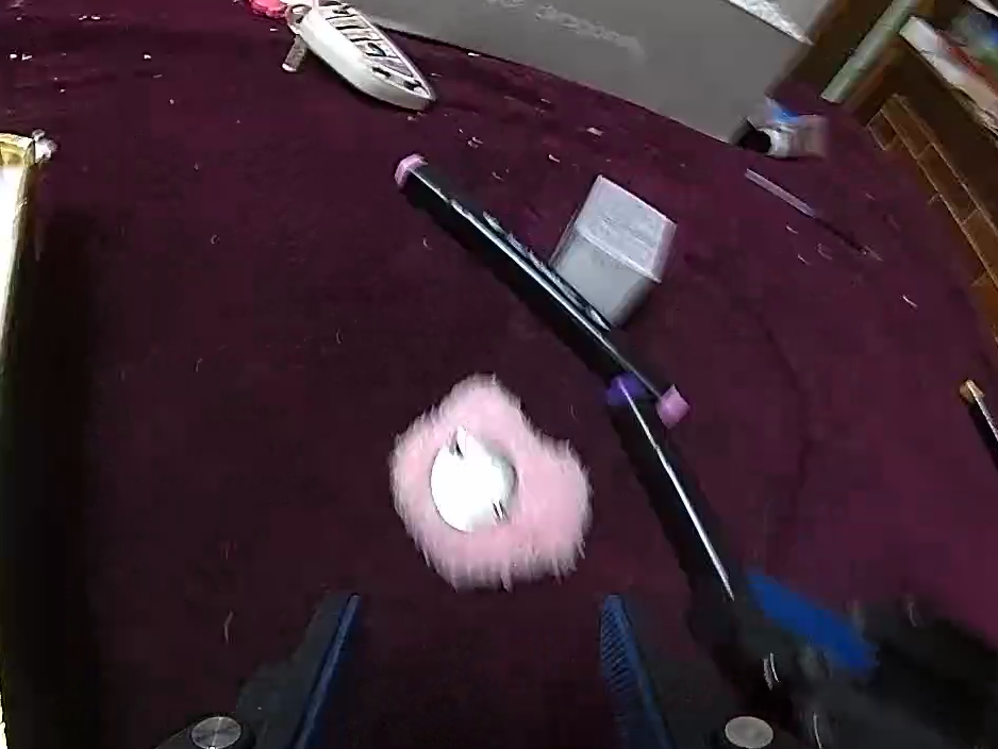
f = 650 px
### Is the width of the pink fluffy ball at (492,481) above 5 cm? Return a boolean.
true

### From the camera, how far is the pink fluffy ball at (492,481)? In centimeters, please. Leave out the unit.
17.6

